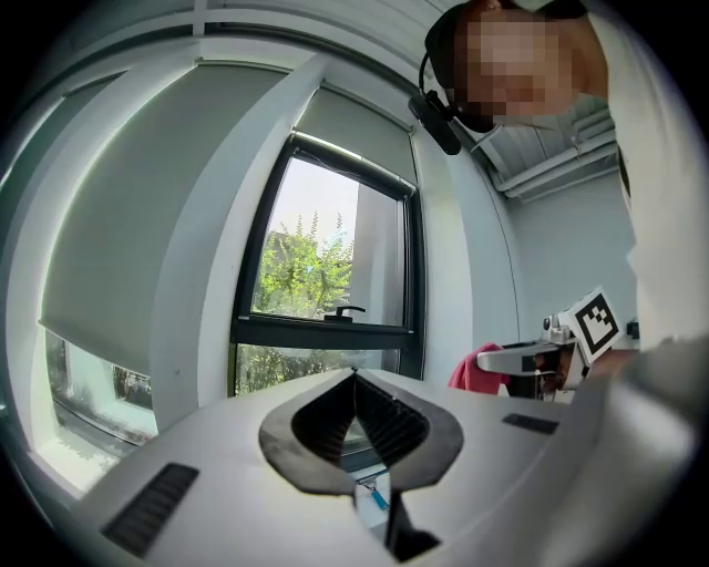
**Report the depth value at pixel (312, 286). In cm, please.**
67.3 cm

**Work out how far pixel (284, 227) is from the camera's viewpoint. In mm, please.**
644 mm

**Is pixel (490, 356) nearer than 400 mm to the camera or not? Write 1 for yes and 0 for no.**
1

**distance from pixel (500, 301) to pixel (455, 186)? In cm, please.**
63.4 cm

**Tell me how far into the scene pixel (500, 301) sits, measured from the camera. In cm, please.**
71.3 cm

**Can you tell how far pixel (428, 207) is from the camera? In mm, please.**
816 mm

